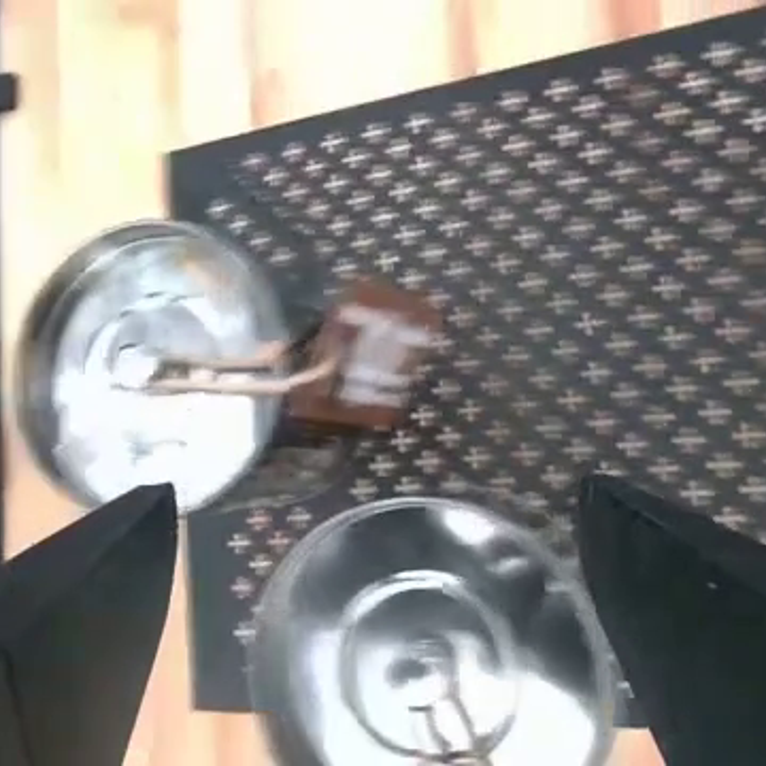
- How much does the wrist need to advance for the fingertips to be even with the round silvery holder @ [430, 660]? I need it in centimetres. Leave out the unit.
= 1.8
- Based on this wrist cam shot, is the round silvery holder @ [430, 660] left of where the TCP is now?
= No.
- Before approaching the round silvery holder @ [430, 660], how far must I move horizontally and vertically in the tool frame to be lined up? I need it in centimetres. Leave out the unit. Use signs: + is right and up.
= [1.3, -4.8]
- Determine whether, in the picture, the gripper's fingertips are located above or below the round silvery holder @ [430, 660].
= Above.
